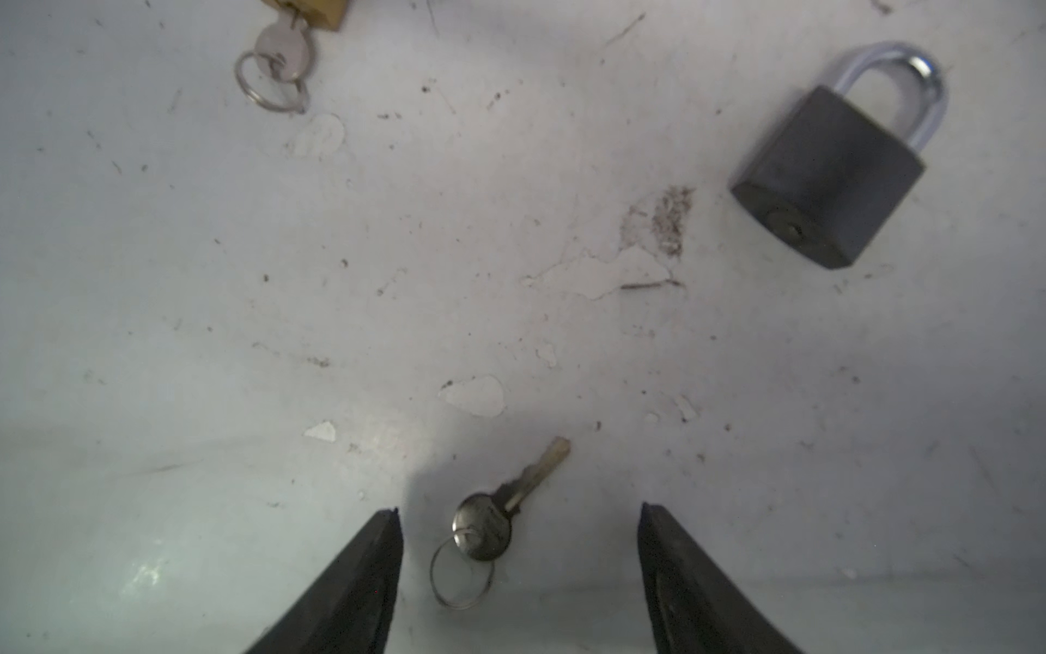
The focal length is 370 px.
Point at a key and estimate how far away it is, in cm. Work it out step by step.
Location: (281, 42)
Opposite edges: (266, 27), (309, 66)
Size in the image = √((309 - 266)² + (66 - 27)²) = 58 px
Actual size ≈ 1.7 cm
Distance = focal length × actual size / size in the image = 370 × 1.7 / 58 = 10.8 cm
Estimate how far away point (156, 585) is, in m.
0.108
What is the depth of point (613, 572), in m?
0.100
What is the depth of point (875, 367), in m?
0.096
